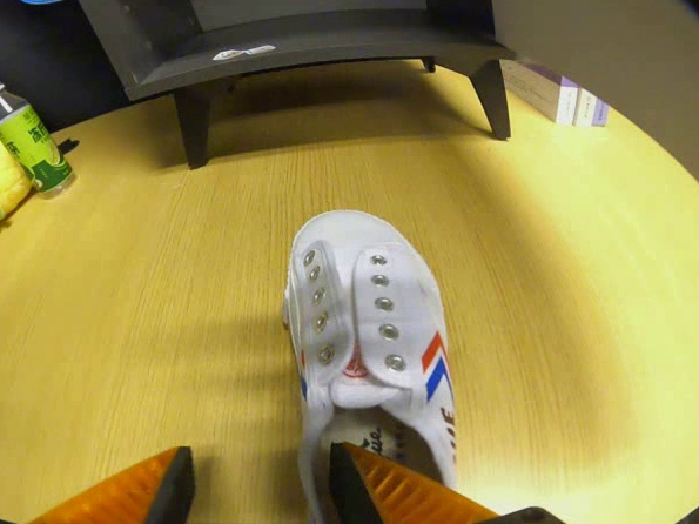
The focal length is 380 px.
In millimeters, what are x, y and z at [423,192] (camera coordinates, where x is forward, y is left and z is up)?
(326, -66, 69)

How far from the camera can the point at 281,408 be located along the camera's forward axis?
0.679ft

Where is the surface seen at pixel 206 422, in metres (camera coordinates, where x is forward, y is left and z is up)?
(0.201, 0.083, -0.111)

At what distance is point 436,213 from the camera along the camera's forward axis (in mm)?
307

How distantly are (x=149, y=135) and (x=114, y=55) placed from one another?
246 mm

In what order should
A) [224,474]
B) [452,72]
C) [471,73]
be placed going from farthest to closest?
[452,72] > [471,73] > [224,474]

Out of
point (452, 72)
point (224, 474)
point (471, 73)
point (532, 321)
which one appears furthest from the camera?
point (452, 72)

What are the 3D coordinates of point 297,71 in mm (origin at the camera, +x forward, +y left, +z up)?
(560, 65, 362)

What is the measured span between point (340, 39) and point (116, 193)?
310 millimetres

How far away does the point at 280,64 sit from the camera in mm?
286

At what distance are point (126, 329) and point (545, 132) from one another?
0.50 meters

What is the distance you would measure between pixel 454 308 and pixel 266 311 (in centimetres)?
12.6

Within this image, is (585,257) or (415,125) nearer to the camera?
(585,257)

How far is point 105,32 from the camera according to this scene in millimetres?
219

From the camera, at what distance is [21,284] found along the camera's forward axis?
295 mm

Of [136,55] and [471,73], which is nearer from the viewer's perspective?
[136,55]

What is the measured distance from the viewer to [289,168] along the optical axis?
14.37 inches

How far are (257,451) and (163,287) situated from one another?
0.544ft

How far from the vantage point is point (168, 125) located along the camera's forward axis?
18.99 inches

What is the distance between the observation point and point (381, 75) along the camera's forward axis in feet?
1.69

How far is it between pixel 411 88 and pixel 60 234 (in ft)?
1.61

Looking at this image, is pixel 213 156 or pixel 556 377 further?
pixel 213 156

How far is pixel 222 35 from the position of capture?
383 mm
